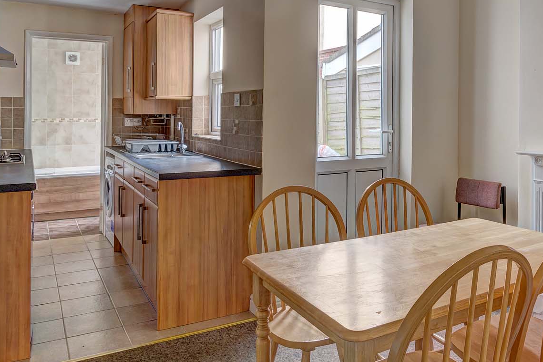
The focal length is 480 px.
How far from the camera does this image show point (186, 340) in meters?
2.83

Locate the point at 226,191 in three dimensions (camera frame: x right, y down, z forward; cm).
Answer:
(-27, 7, 306)

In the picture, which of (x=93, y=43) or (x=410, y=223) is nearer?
(x=410, y=223)

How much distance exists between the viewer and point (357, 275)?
5.22 feet

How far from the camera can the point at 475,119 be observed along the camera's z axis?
3.75 m

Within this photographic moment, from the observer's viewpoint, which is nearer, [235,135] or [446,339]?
[446,339]

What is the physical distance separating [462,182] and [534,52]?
3.65 ft

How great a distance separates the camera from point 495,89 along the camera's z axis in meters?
3.55

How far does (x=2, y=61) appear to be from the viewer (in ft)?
13.6

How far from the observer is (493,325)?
1.85 meters

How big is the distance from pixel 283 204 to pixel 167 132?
3.02 meters

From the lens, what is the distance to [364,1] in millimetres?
3581

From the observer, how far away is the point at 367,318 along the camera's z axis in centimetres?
124

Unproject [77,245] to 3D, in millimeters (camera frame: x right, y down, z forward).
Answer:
(-1901, 642, 4965)

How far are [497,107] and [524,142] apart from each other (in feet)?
1.77

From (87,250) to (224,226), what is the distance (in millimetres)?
2275

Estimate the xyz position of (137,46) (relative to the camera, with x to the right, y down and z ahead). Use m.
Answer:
(-1.32, -1.33, 4.95)

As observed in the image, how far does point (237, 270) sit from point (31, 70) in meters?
3.60

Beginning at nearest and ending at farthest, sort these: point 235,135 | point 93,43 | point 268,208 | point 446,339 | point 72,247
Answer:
point 446,339 < point 268,208 < point 235,135 < point 72,247 < point 93,43

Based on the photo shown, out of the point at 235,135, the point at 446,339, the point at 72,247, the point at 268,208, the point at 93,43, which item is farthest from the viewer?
the point at 93,43

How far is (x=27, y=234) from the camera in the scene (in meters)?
2.59

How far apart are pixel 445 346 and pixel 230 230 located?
2.11 metres
